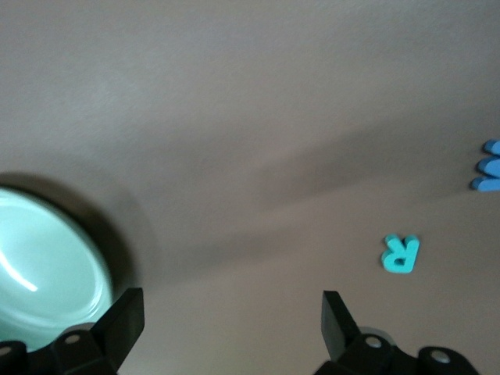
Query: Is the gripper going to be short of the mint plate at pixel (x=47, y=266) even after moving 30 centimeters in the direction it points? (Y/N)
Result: N.
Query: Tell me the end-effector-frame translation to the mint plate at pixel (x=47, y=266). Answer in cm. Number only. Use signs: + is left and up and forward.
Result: (19.9, -2.7, 13.9)
